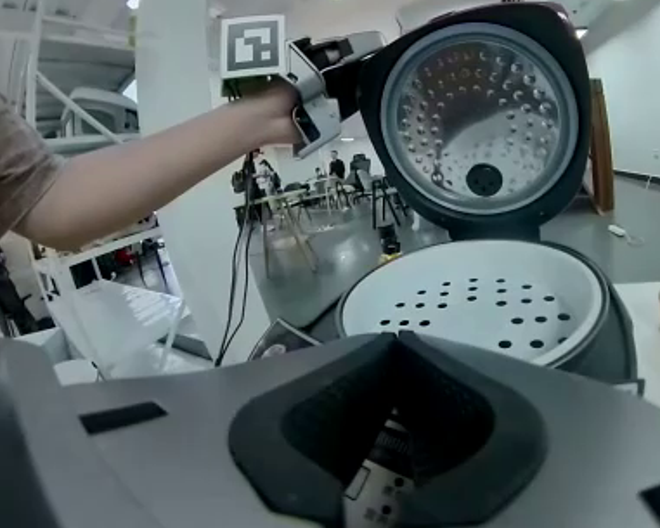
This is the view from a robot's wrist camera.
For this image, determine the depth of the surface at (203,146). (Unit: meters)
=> I'd estimate 0.246 m.
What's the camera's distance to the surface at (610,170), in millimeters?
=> 1371 mm from the camera.
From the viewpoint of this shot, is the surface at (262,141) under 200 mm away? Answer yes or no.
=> no
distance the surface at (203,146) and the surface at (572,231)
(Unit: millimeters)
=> They're about 2434 mm apart.
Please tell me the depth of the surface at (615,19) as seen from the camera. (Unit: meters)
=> I'd say 1.064 m.
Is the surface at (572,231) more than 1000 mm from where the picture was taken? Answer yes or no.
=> yes
